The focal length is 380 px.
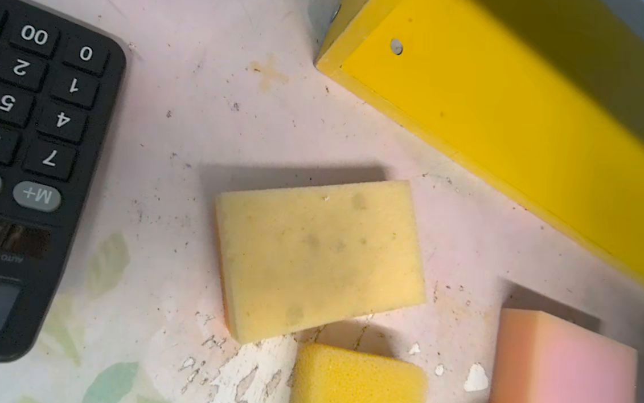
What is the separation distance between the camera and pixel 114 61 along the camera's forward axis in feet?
0.596

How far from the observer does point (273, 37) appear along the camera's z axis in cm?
23.5

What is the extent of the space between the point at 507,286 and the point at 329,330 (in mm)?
144

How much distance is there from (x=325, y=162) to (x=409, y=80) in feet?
0.251

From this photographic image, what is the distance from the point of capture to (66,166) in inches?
6.18

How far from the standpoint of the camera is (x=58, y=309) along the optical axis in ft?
0.542

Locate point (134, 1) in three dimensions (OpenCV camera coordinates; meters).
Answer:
(-0.101, -0.099, 0.203)

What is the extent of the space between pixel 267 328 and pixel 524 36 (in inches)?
10.99

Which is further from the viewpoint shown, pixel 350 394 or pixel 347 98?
pixel 347 98

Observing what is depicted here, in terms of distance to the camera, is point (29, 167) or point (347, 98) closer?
point (29, 167)

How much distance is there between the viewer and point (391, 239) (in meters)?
0.224

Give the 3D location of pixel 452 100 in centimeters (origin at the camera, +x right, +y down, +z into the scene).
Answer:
(8.7, -6.2, 27.2)

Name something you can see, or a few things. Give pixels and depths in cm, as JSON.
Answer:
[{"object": "tan foam sponge", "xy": [319, 258], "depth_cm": 20.3}]

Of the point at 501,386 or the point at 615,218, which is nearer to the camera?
the point at 501,386

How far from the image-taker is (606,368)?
0.275 metres

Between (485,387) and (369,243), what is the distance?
13.7 cm

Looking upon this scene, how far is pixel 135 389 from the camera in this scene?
17.4 cm

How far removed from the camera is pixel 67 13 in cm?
18.7
